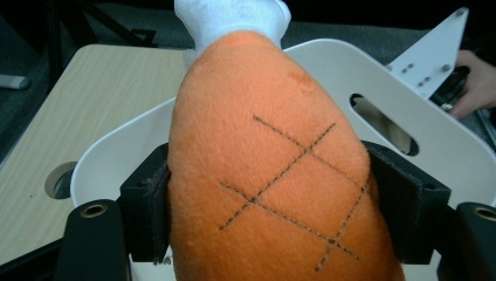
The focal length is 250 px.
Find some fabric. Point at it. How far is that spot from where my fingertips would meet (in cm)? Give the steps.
Where the fingertips would meet: at (269, 157), depth ≈ 11.4 cm
Fabric: at (266, 176), depth ≈ 6.6 cm
Ahead = object depth - fingertip depth = 6.6 - 11.4 = -4.8 cm
Right of the fingertips ≈ -0.5 cm
Down from the fingertips ≈ 0.2 cm
Total distance = √(ahead² + right² + down²) = √((-4.8)² + (-0.5)² + 0.2²) = 4.8 cm
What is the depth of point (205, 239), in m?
0.064
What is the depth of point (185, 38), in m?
1.517
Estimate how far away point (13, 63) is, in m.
1.293
